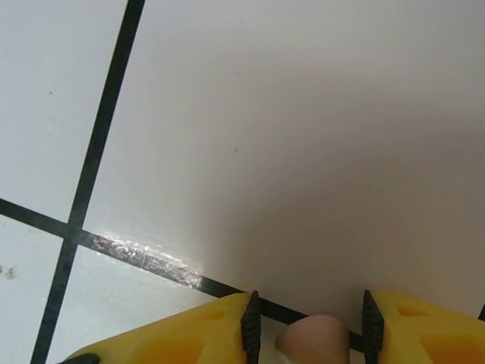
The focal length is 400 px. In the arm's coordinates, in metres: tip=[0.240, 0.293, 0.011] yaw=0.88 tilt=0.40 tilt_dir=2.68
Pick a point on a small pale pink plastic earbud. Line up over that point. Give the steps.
Small pale pink plastic earbud: pixel (315, 344)
Going straight down, the gripper lands at: (311, 313)
Gap right in the picture ≈ 0.002 m
Gap up in the picture ≈ -0.005 m
Picture right, in the arm's axes = (cos(yaw), sin(yaw)) = (cos(0.88), sin(0.88)) = (0.637, 0.771)
Picture up, in the arm's axes = (-sin(yaw), cos(yaw)) = (-0.771, 0.637)
Move = gap right × picture right + gap up × picture up = 0.002 × (0.637, 0.771) + (-0.005) × (-0.771, 0.637) = (0.005, -0.002) m
New position = tip + move = (0.240, 0.293) + (0.005, -0.002) = (0.245, 0.291) m
Length of the move = √(0.005² + (-0.002)²) = 0.005 m
Lined up before moving (within 0.02 m)? 0.005 < 0.02, so yes
